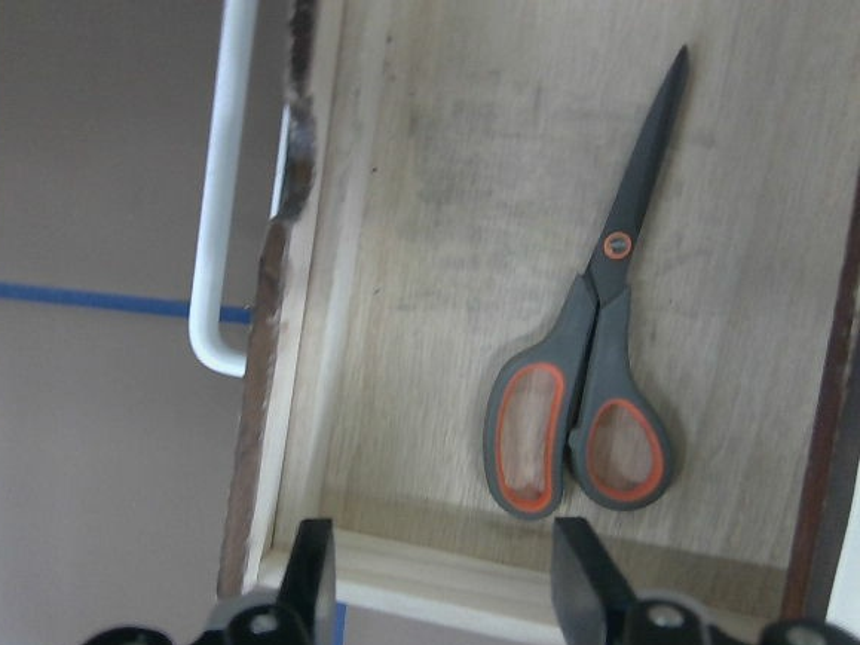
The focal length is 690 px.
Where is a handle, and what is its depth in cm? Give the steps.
Pixel: (531, 400)
Endpoints: (494, 386), (574, 401)
Apparent span = sqrt((574 - 494)**2 + (401 - 386)**2) = 81 px
Actual span ~ 3.3 cm
Distance = focal length * actual span / apparent span = 690 * 3.3 / 81 = 28.1 cm
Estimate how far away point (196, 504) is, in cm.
42.1
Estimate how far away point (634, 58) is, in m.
0.28
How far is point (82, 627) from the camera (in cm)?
43.2
